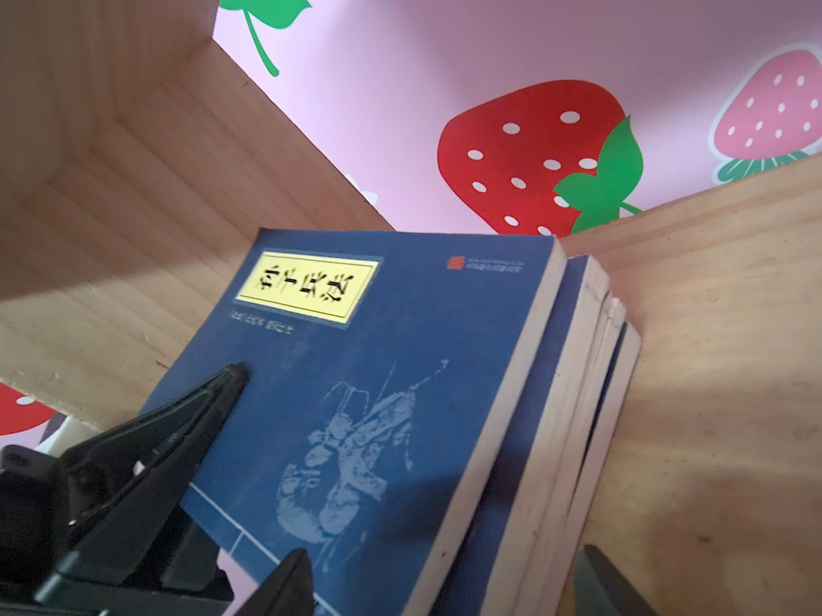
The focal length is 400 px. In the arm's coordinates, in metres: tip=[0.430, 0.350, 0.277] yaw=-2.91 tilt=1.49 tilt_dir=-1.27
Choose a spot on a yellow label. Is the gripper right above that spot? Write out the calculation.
Yellow label: pixel (317, 286)
Where the gripper would land: (469, 592)
Gap right in the image ≈ -0.033 m
Gap up in the image ≈ 0.121 m
Image right, in the arm's axes = (cos(yaw), sin(yaw)) = (cos(-2.91), sin(-2.91)) = (-0.973, -0.230)
Image up, in the arm's axes = (-sin(yaw), cos(yaw)) = (0.230, -0.973)
Move = gap right × image right + gap up × image up = -0.033 × (-0.973, -0.230) + 0.121 × (0.230, -0.973) = (0.060, -0.110) m
Target = tip + move = (0.430, 0.350) + (0.060, -0.110) = (0.490, 0.240) m
Length of the move = √(0.060² + (-0.110)²) = 0.125 m
Lined up (within 0.02 m)? 0.125 ≥ 0.02, so no
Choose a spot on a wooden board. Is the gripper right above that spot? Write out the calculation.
Wooden board: pixel (77, 299)
Where the gripper would land: (469, 592)
Gap right in the image ≈ -0.131 m
Gap up in the image ≈ 0.128 m
Image right, in the arm's axes = (cos(yaw), sin(yaw)) = (cos(-2.91), sin(-2.91)) = (-0.973, -0.230)
Image up, in the arm's axes = (-sin(yaw), cos(yaw)) = (0.230, -0.973)
Move = gap right × image right + gap up × image up = -0.131 × (-0.973, -0.230) + 0.128 × (0.230, -0.973) = (0.157, -0.094) m
Target = tip + move = (0.430, 0.350) + (0.157, -0.094) = (0.587, 0.256) m
Length of the move = √(0.157² + (-0.094)²) = 0.183 m
Lined up (within 0.02 m)? 0.183 ≥ 0.02, so no
